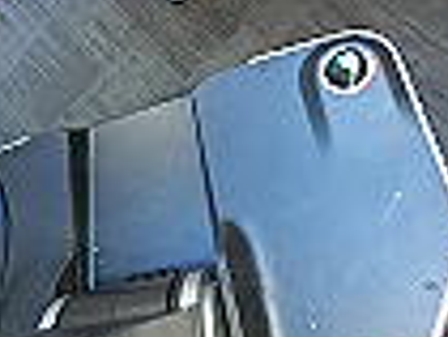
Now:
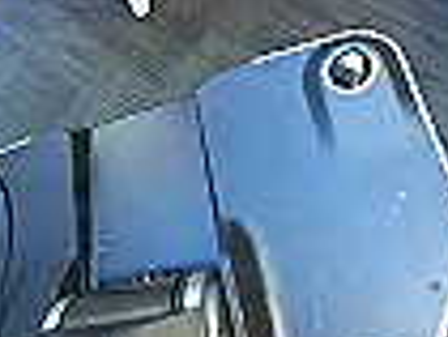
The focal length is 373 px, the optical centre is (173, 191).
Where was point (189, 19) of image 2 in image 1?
[225, 11]
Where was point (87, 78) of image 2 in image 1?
[112, 56]
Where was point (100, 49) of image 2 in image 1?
[129, 28]
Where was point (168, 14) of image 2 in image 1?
[204, 3]
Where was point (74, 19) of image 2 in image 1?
out of view
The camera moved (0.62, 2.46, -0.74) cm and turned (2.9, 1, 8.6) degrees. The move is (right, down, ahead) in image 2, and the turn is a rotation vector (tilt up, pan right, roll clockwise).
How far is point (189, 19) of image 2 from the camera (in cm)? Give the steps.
In image 1: (225, 11)
Lens distortion: small
Without the rotation = (225, 11) rotated by (-2.9, -1, -8.6) degrees = (192, 29)
Parallax in y = 29 − 19 = 10 px
Pixels from centre = 29 − 191 = -162 px
Depth = (focal length × move down − pixels from centre × move ahead) ÷ parallax = (373 × 2.46 − (-162) × (-0.74)) ÷ 10 = (917.58 − 119.88) ÷ 10 = 797.7 ÷ 10 = 79.8 cm
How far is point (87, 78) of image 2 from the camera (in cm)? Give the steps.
In image 1: (112, 56)
Lens distortion: small
Without the rotation = (112, 56) rotated by (-2.9, -1, -8.6) degrees = (88, 87)
Parallax in y = 87 − 78 = 9 px, too small to triangulate
Depth ≈ 86.5 cm
